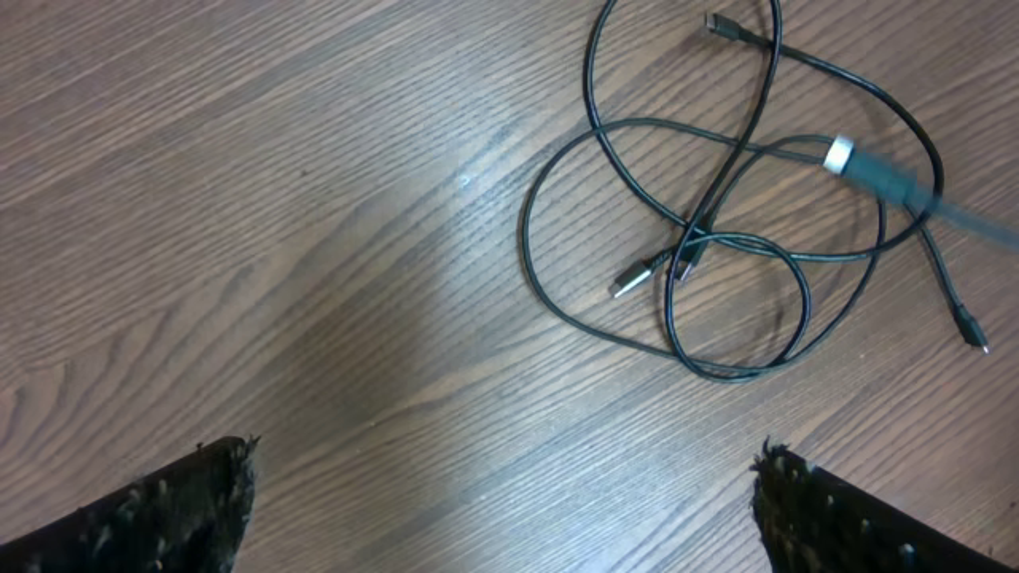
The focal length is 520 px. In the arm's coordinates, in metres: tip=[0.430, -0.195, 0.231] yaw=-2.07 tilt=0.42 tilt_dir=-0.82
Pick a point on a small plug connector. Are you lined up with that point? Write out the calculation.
Small plug connector: at (972, 331)
Going straight down, the gripper lands at: (457, 318)
Error right in the image ≈ 0.368 m
Error up in the image ≈ -0.010 m
Image right, in the arm's axes = (cos(yaw), sin(yaw)) = (cos(-2.07), sin(-2.07)) = (-0.479, -0.878)
Image up, in the arm's axes = (-sin(yaw), cos(yaw)) = (0.878, -0.479)
Move = error right × image right + error up × image up = 0.368 × (-0.479, -0.878) + (-0.010) × (0.878, -0.479) = (-0.185, -0.318) m
Target = tip + move = (0.430, -0.195) + (-0.185, -0.318) = (0.245, -0.513) m
Distance to move = √((-0.185)² + (-0.318)²) = 0.368 m
Lined up (within 0.02 m)? 0.368 ≥ 0.02, so no
